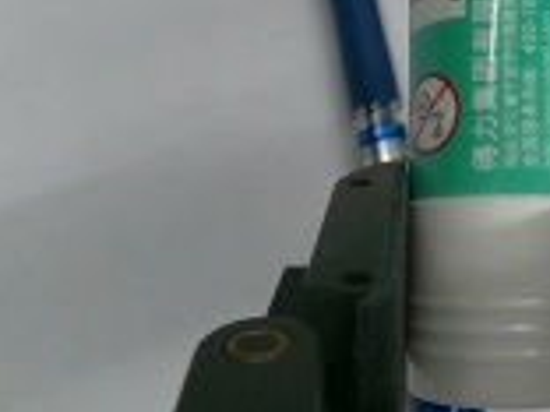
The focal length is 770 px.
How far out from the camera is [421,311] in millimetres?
93

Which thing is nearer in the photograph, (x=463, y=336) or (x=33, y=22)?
(x=463, y=336)

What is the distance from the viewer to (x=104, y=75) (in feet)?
0.58

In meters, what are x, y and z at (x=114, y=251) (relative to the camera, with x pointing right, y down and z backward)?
(-0.032, 0.010, -0.170)

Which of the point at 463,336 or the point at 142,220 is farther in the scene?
the point at 142,220

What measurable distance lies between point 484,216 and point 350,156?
0.09 m

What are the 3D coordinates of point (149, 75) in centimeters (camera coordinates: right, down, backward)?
(-2.6, -2.8, -17.7)

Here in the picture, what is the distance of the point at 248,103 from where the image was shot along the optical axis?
178mm

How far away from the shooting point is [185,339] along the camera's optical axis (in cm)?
16.8

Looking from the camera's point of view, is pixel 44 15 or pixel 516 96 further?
pixel 44 15

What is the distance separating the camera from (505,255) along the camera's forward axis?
0.287ft

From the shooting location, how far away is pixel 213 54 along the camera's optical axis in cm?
18.0

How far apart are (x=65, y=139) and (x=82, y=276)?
0.095 ft

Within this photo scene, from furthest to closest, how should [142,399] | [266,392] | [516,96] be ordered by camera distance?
[142,399] → [516,96] → [266,392]

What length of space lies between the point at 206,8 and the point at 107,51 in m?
0.02

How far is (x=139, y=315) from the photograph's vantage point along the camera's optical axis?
0.17 m

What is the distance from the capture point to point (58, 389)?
0.16 meters

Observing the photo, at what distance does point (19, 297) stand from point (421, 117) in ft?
0.33

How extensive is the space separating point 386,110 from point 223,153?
0.122 ft

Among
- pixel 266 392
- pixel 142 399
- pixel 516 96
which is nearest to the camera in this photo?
pixel 266 392

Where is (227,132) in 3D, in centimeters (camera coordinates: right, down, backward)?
(-0.9, -1.6, -17.7)

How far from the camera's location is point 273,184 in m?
0.18
